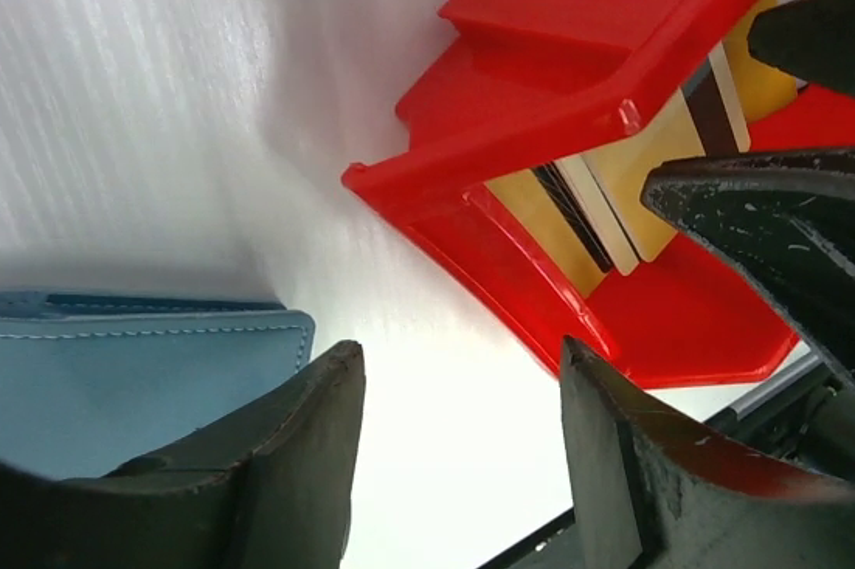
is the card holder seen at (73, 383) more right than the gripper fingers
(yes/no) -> no
